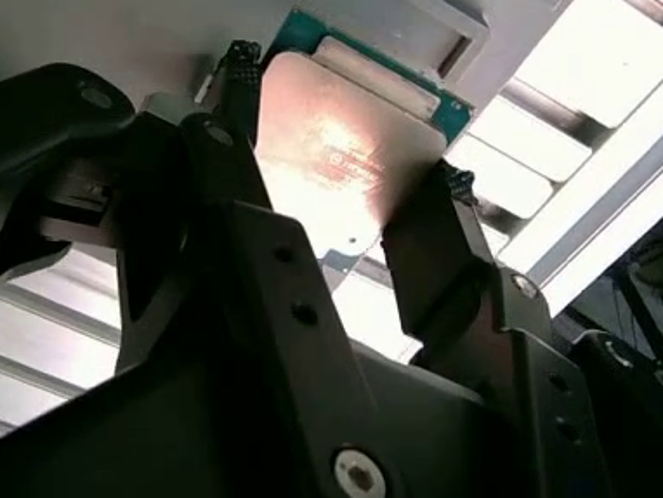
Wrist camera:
If you measured straight from the spot at pixel (559,221) to the spot at pixel (273,323) with a ruler, what would you get? Answer: about 179mm
How far away does the spot at pixel (85,216) sit from the point where this was shot? Answer: about 103mm
Give me the range from the camera to the spot at pixel (656,21). Answer: about 191mm
depth check: the spot at pixel (422,365) vs the spot at pixel (648,205), which is farther Answer: the spot at pixel (648,205)
Compute the depth of the spot at pixel (537,163) in camera coordinates. Answer: about 220mm
Where along the depth axis is the spot at pixel (559,221), counting from the camera? Answer: about 234mm
Distance of the spot at pixel (273,323) from the lens? Answer: about 75mm
